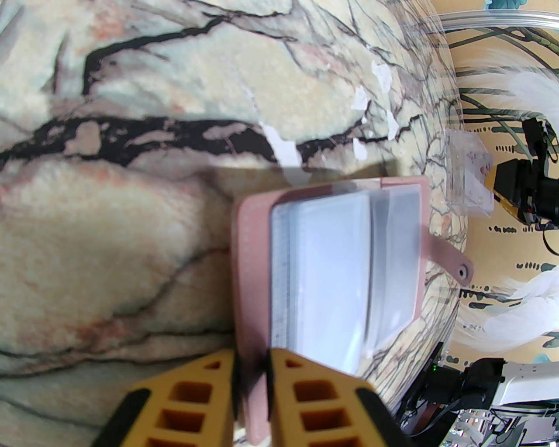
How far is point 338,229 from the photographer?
4.12 inches

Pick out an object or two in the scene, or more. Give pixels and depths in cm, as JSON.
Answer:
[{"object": "card holder", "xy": [249, 270], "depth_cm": 8.2}]

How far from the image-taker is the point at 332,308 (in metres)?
0.107

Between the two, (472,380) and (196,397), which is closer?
(196,397)

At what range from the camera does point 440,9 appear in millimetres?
468

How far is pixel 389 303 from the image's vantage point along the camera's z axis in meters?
0.142

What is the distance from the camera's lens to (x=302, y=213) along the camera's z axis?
0.092m

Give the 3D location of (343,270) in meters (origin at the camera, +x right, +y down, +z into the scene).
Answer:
(0.034, 0.022, 0.108)

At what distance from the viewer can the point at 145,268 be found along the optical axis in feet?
0.240

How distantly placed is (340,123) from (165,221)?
96 mm

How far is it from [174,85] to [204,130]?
0.017 m

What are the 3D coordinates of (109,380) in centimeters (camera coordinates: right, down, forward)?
(-4.1, 4.7, 6.5)

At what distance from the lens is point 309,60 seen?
11.4 cm

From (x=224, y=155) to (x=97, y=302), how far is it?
0.186 ft

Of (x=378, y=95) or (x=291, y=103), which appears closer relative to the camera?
(x=291, y=103)

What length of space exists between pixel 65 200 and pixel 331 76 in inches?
4.88

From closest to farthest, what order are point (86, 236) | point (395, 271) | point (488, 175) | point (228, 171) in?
1. point (86, 236)
2. point (228, 171)
3. point (395, 271)
4. point (488, 175)

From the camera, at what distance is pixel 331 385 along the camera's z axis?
2.54 inches
